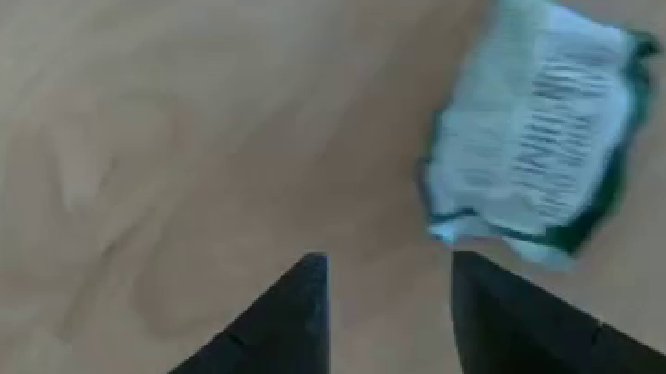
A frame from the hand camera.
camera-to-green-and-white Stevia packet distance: 10 cm
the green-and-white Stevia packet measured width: 3 cm
